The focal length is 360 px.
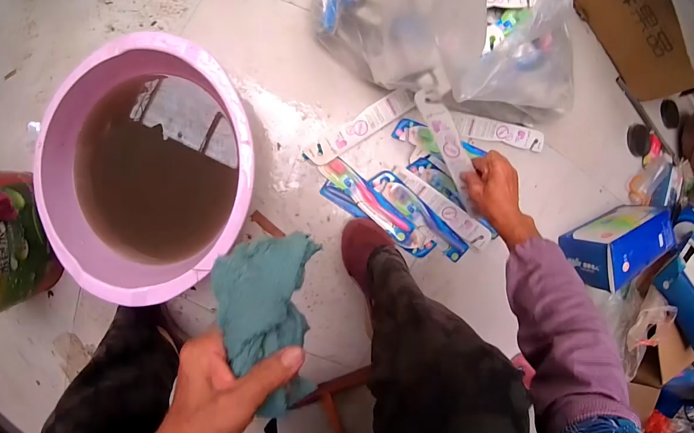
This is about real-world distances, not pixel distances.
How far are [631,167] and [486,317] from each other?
1.838 feet

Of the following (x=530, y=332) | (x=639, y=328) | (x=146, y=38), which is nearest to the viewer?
(x=530, y=332)

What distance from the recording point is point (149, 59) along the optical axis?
442 millimetres

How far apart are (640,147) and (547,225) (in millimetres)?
391

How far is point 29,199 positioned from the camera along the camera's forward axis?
0.477 meters

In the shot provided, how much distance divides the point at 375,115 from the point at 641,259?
0.626 metres

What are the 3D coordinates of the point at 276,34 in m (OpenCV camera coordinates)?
(-0.132, -0.339, 0.608)

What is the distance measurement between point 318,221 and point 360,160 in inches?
5.19

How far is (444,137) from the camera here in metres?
0.514

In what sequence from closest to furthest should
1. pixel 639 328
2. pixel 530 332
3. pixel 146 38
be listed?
1. pixel 530 332
2. pixel 146 38
3. pixel 639 328

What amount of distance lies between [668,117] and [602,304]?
23.16 inches

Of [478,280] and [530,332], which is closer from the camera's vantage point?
[530,332]

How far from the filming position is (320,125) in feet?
2.055

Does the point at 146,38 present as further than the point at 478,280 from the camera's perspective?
No

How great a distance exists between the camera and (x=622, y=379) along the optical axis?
22.8cm

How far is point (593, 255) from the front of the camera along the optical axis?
1.950ft

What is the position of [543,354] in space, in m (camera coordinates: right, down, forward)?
(0.212, 0.153, 0.333)

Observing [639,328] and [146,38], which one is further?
[639,328]

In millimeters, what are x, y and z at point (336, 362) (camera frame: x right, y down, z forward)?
(-19, 283, 661)

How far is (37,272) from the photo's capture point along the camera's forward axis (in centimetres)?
48.3

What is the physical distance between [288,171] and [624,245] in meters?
0.664

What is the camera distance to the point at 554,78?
524 mm

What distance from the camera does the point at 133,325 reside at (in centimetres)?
45.7
